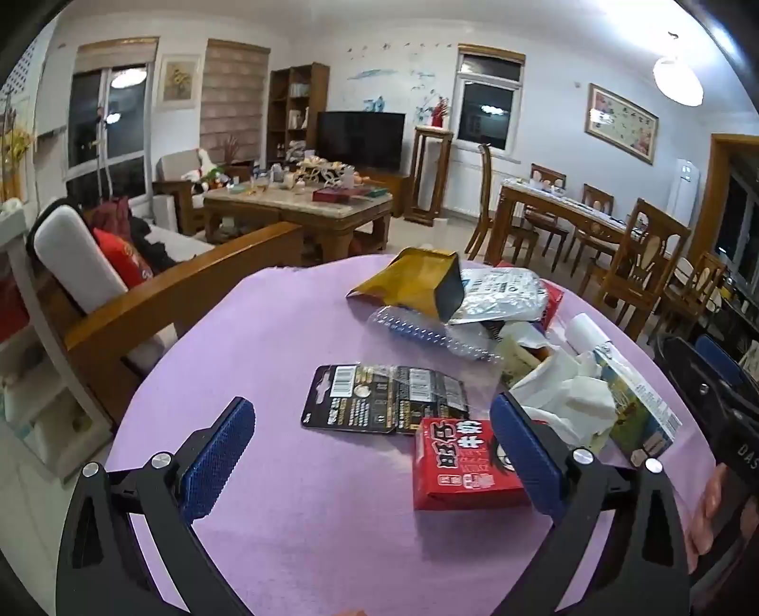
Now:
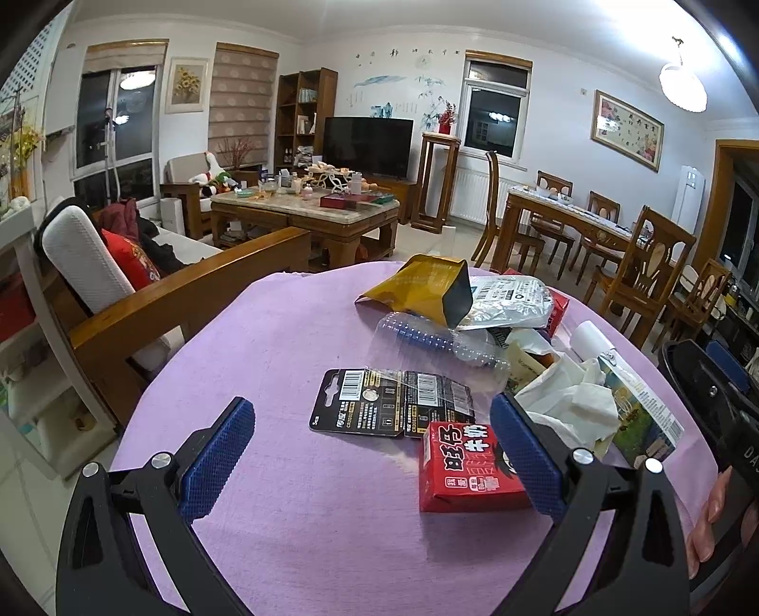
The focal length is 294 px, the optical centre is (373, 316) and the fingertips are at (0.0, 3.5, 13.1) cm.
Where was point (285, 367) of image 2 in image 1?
[277, 364]
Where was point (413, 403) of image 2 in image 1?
[405, 399]
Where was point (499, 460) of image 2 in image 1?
[494, 457]
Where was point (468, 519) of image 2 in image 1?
[463, 517]
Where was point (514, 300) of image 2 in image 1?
[507, 292]
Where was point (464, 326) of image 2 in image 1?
[457, 320]
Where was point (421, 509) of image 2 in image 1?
[415, 507]
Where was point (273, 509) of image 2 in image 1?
[267, 508]
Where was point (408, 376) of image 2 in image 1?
[400, 371]
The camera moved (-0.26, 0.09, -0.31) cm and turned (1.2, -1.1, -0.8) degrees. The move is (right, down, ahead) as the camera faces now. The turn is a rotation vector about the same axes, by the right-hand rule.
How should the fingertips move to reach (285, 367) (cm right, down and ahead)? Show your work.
In image 1: (277, 364)
Lens distortion: small
Corrected for the turn = (277, 364) rotated by (-1.2, 1.1, 0.8) degrees = (282, 369)
Parallax in x = 282 - 285 = -3 px, too small to triangulate
Depth ≈ 24.0 cm
Right of the camera ≈ -7.4 cm
Down from the camera ≈ 4.4 cm
Offset = (right, down, depth) - fingertips = (-7.4, 4.4, 24.0) - (0.0, 3.5, 13.1) = (-7.4, 0.9, 10.9) cm
If I closed now, would that point be between the fingertips? no
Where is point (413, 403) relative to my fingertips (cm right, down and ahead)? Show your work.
In image 1: (405, 399)
Lens distortion: small
Corrected for the turn = (405, 399) rotated by (-1.2, 1.1, 0.8) degrees = (410, 406)
Parallax in x = 410 - 413 = -3 px, too small to triangulate
Depth ≈ 20.9 cm
Right of the camera ≈ 3.0 cm
Down from the camera ≈ 6.5 cm
Offset = (right, down, depth) - fingertips = (3.0, 6.5, 20.9) - (0.0, 3.5, 13.1) = (3.0, 3.0, 7.8) cm
If I closed now, would that point be between the fingertips? no
